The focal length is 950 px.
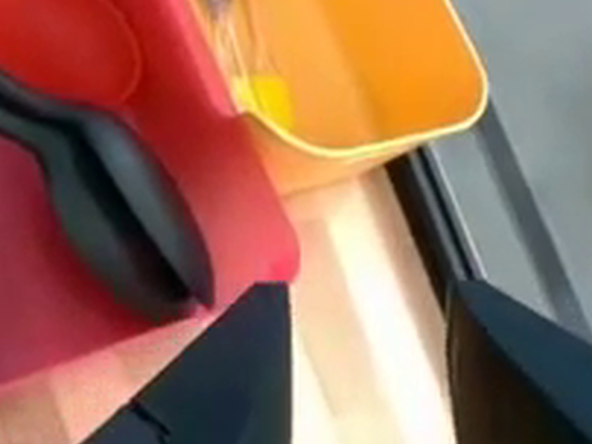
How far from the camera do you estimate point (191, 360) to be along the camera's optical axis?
85mm

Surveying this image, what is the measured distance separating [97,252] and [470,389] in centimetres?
28.3

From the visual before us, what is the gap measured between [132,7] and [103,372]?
16.3 cm

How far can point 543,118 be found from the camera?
2.106 meters

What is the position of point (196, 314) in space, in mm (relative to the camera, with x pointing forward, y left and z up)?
(394, 41, -37)

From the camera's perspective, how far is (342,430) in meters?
0.442

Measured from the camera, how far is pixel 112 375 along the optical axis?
1.292 feet

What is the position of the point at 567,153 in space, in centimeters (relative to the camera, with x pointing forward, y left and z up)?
(209.9, -59.9, 15.3)

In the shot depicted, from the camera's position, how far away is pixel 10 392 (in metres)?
0.370

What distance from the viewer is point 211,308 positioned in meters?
0.388

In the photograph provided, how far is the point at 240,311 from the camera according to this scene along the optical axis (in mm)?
98

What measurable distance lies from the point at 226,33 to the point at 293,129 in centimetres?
6.1

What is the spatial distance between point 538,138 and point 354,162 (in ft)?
5.690

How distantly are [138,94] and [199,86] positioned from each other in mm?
44

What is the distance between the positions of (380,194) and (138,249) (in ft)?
0.590

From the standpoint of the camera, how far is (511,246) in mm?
1895

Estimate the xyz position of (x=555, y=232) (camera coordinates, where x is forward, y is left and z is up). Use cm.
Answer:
(198.1, -53.8, -1.9)

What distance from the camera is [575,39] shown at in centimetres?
229.4
